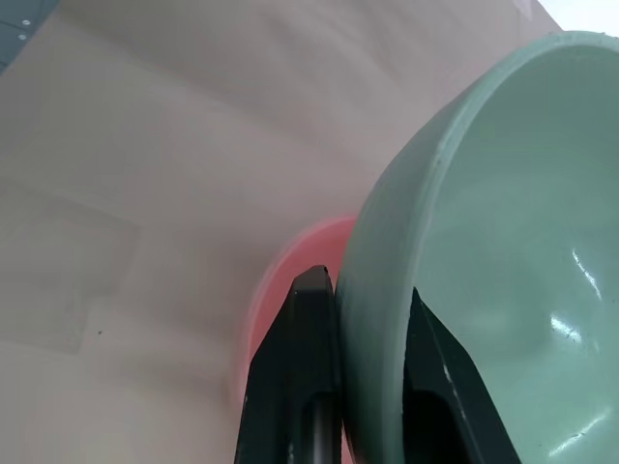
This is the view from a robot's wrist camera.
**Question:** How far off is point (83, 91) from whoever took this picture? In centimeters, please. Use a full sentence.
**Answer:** The camera sees point (83, 91) at a depth of 17.6 cm.

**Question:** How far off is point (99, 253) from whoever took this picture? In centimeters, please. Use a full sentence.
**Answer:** The camera sees point (99, 253) at a depth of 16.4 cm.

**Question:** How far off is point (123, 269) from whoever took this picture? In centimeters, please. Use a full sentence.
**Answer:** The camera sees point (123, 269) at a depth of 16.8 cm.

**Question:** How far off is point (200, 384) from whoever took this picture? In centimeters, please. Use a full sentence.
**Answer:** The camera sees point (200, 384) at a depth of 17.2 cm.

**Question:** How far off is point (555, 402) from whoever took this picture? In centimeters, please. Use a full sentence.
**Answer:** The camera sees point (555, 402) at a depth of 13.8 cm.

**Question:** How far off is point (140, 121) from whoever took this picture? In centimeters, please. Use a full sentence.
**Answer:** The camera sees point (140, 121) at a depth of 18.7 cm.

